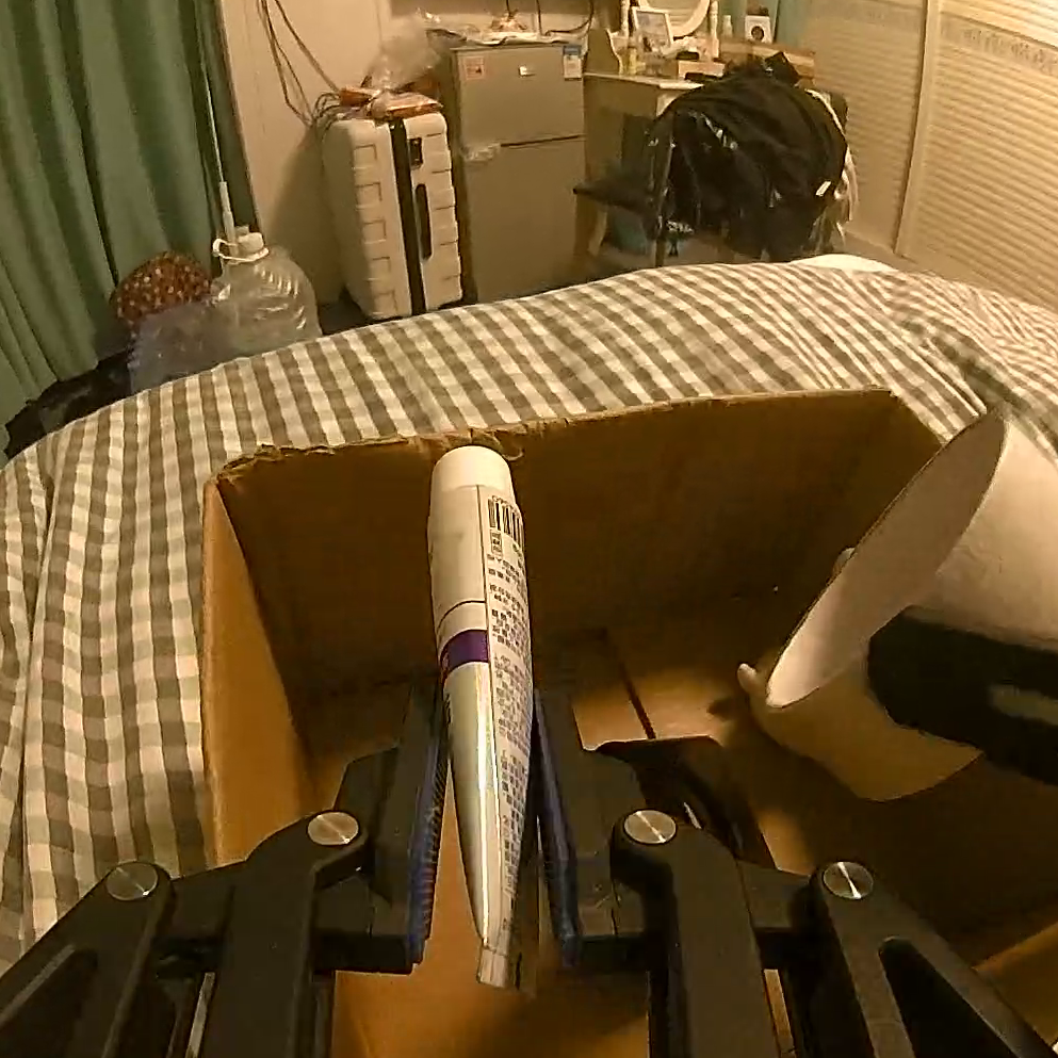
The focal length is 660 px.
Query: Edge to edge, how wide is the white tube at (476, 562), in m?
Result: Probably around 0.014 m.
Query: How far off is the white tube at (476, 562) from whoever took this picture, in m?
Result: I'd estimate 0.121 m.
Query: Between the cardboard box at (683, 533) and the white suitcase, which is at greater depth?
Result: The white suitcase is the more distant one.
